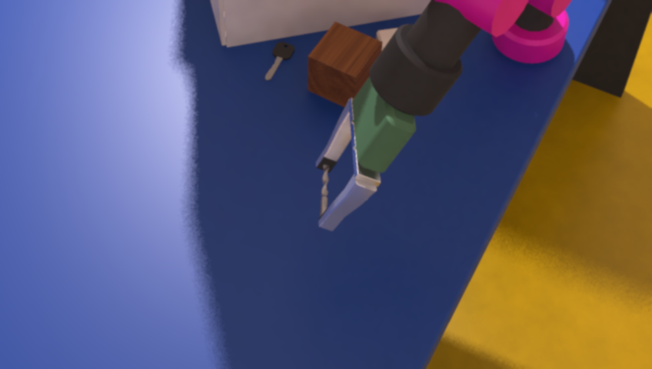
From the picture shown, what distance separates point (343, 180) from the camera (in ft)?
3.814

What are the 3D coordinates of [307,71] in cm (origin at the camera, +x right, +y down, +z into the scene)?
(-1.8, -11.4, 120.2)

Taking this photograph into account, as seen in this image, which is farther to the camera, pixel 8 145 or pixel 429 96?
pixel 8 145

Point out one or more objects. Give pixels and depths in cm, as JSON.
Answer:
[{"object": "cube", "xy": [341, 63], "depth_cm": 117.7}]

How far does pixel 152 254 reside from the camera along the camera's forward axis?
1.110m

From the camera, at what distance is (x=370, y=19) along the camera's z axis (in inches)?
50.35

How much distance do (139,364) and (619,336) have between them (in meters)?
1.014

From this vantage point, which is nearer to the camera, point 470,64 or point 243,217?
point 243,217

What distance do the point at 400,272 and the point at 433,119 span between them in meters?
0.186

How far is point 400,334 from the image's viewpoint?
1066 mm

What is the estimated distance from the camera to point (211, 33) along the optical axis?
4.168ft

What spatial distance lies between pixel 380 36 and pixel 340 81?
94mm

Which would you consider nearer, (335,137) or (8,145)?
(335,137)

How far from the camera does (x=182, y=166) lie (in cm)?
116.9

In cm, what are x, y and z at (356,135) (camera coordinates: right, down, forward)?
(2.5, -4.1, 98.8)

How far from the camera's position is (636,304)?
1.877 m

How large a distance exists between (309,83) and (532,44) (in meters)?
0.234

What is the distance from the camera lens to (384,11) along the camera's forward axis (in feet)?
4.180
